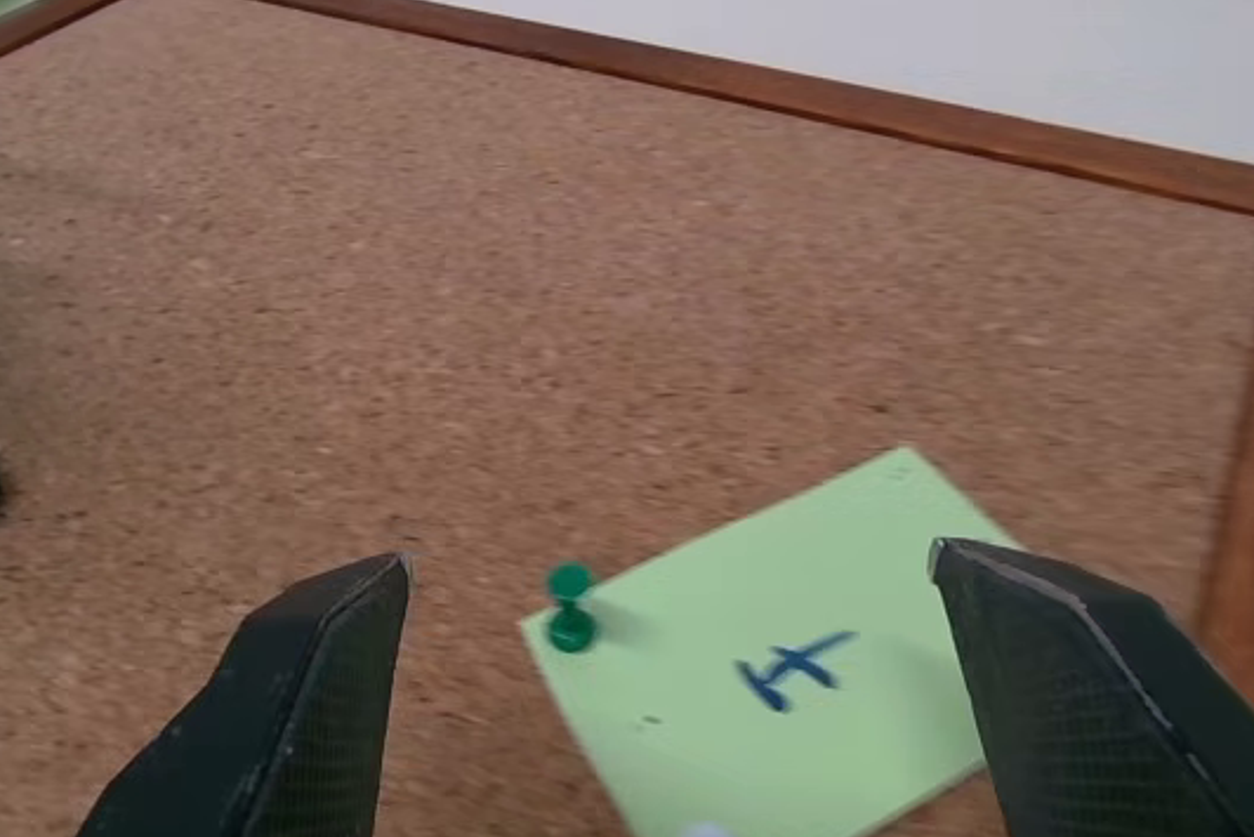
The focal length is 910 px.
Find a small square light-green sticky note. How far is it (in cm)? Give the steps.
Position in the image: (687, 706)
Endpoints: (726, 526), (897, 816)
Span in the image = sqrt((897 - 726)^2 + (816 - 526)^2) = 337 px
Real span: about 5.0 cm
Distance = focal length * real span / span in the image = 910 * 5.0 / 337 = 13.5 cm
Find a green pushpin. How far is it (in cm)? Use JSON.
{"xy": [573, 628], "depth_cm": 13.4}
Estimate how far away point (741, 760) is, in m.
0.122
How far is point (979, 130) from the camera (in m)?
0.220
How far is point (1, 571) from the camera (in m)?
0.151
